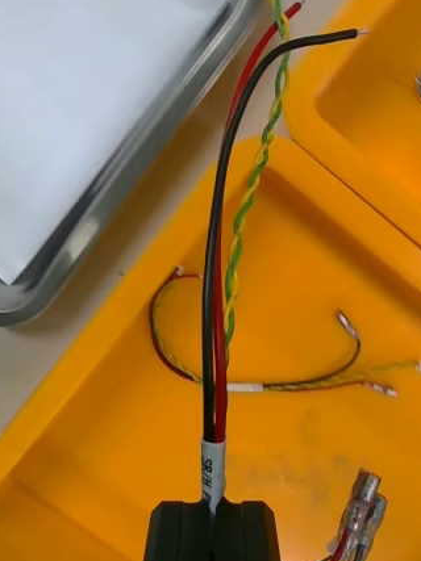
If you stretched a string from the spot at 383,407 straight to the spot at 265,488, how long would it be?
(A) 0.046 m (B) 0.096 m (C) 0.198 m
(B) 0.096 m

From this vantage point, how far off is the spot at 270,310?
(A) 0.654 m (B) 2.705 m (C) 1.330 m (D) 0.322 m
(D) 0.322 m

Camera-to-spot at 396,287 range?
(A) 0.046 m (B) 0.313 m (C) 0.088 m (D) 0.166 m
(B) 0.313 m

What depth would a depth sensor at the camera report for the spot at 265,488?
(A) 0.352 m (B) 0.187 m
(A) 0.352 m

